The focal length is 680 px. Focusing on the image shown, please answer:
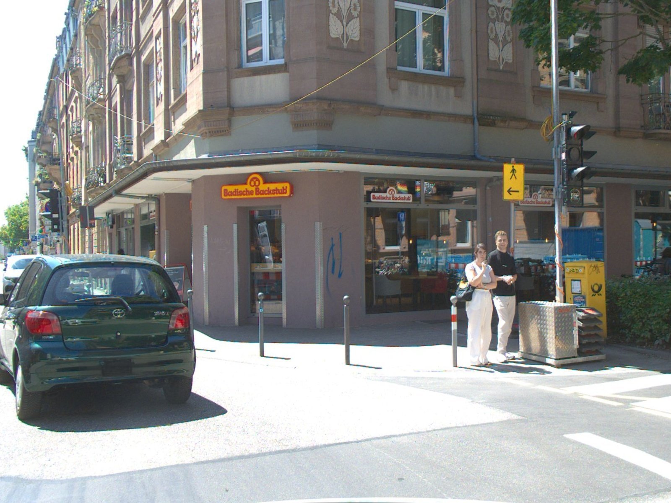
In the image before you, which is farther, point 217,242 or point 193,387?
point 217,242

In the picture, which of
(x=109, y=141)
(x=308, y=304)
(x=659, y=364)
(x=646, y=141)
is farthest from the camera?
(x=109, y=141)

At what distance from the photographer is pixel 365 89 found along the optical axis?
1405cm

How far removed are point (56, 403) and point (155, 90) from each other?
55.6ft

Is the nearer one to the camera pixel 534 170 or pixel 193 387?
pixel 193 387

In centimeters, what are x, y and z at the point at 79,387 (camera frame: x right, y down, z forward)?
(-229, 116, 613)

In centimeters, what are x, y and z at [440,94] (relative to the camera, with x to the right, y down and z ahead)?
(233, -332, 1496)

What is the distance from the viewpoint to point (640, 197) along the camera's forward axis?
20088 millimetres

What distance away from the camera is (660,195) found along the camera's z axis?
1770 centimetres

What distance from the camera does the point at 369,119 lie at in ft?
46.1

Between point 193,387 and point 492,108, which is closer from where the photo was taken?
point 193,387

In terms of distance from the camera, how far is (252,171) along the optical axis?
13.2 meters

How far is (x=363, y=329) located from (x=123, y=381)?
24.3 feet

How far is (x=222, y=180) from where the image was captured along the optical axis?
14310 mm

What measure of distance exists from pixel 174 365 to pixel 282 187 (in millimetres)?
7535

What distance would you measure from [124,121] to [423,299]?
44.7 ft

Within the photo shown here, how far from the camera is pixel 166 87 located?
18084 mm

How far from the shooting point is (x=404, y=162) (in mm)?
12986

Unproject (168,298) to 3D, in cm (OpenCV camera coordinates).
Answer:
(-164, 44, 671)

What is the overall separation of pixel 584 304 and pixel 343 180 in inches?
208

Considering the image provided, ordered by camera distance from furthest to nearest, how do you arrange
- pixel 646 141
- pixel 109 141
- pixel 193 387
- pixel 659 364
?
pixel 109 141, pixel 646 141, pixel 659 364, pixel 193 387

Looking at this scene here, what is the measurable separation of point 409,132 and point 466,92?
1.82m

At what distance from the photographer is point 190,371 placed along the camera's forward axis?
259 inches
